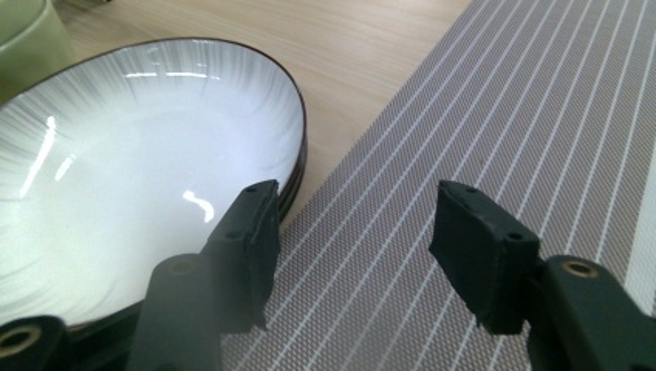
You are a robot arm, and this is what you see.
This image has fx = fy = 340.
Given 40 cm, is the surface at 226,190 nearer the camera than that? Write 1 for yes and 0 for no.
1
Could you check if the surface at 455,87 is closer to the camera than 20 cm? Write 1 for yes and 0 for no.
0
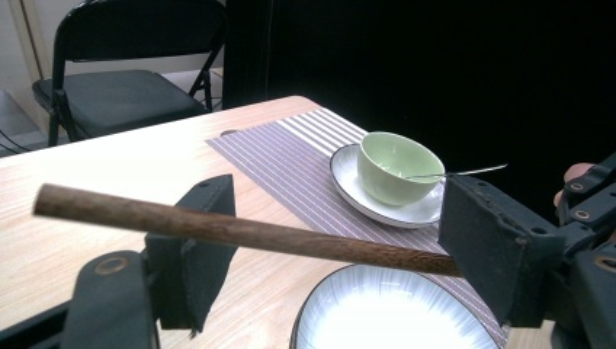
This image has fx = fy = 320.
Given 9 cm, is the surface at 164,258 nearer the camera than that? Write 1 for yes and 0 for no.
1
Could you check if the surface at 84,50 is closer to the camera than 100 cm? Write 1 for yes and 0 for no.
1
